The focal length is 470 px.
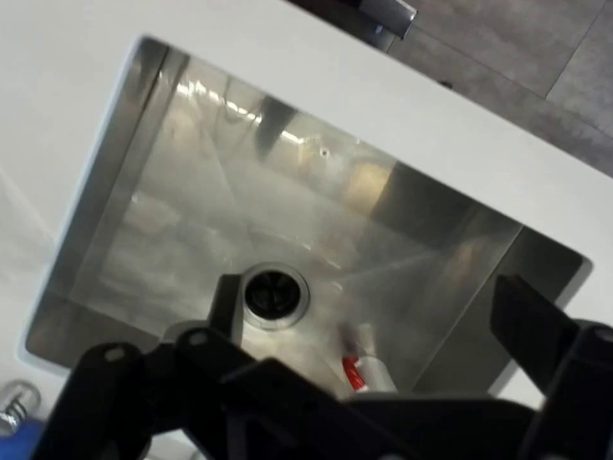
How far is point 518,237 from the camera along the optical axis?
702 millimetres

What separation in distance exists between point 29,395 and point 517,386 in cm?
64.1

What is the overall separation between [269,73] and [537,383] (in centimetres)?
40.6

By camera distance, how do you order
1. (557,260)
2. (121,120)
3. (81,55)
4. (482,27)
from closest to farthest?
(81,55) < (121,120) < (557,260) < (482,27)

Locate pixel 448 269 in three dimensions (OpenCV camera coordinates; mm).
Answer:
(215, 60, 725)

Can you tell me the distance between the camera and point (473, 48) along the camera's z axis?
4.324 ft

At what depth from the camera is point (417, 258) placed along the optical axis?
0.716 metres

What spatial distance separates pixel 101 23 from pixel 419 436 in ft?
1.599

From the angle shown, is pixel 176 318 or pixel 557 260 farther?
pixel 176 318

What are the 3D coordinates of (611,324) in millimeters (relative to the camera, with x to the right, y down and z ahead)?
(369, 115, 591)

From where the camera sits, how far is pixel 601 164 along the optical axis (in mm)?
1448

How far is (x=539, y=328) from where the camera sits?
0.135 m

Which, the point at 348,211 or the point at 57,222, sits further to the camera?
the point at 348,211

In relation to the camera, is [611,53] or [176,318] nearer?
[176,318]

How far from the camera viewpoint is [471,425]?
0.091 meters

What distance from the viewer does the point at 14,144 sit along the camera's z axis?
480 millimetres

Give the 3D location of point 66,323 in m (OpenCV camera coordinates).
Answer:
(-0.327, 0.128, 0.622)

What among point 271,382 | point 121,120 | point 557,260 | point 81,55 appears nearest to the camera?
point 271,382

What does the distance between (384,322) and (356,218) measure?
0.592 feet

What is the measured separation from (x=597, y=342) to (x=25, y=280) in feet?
1.896

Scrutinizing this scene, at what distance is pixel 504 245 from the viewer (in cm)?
71.5

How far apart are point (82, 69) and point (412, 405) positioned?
1.584 feet

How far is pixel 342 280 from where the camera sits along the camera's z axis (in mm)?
722
